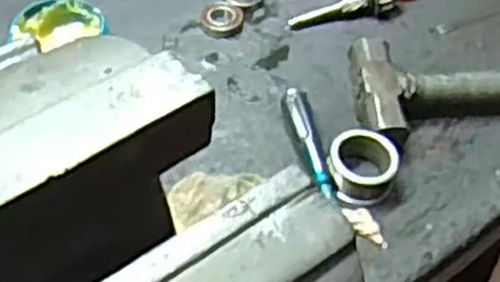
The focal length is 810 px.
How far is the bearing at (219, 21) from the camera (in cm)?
84.5
